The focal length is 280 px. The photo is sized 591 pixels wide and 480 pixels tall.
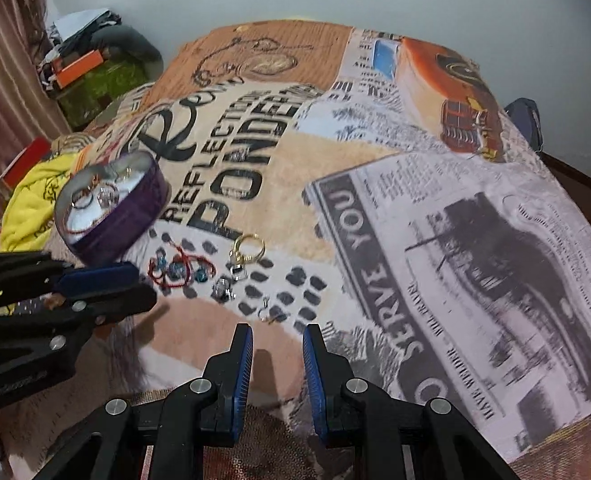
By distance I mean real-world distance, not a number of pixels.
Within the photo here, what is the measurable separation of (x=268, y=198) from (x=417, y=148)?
0.134m

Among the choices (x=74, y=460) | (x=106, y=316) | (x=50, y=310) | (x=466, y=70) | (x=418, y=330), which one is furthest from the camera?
(x=466, y=70)

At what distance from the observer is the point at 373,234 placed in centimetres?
17.9

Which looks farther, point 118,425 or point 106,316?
point 106,316

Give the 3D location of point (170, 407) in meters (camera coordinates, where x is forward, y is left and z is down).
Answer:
(0.061, 0.034, 0.046)

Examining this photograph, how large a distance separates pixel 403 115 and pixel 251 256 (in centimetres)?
31.2

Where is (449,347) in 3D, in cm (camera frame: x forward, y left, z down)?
(12.0, -8.2, 5.3)

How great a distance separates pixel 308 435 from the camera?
0.362 feet

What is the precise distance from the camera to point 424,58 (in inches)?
18.68

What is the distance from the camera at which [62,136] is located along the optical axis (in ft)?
2.444

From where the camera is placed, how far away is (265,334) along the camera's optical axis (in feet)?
0.471

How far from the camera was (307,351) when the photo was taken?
103 mm

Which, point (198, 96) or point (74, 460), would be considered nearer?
point (74, 460)

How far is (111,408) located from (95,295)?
7.9 cm

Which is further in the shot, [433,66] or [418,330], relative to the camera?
[433,66]

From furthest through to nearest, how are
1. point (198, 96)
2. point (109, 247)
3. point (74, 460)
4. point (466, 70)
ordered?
point (466, 70) > point (198, 96) > point (109, 247) > point (74, 460)

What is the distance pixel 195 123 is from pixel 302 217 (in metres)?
0.159

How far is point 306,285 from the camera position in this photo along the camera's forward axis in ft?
0.537

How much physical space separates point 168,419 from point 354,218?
0.161 meters

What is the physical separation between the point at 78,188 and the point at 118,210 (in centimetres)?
8.2

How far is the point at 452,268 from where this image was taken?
0.160 metres

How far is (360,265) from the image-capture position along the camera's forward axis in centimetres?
17.0

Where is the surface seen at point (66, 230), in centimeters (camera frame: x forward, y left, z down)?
(15.6, 17.1, -1.2)
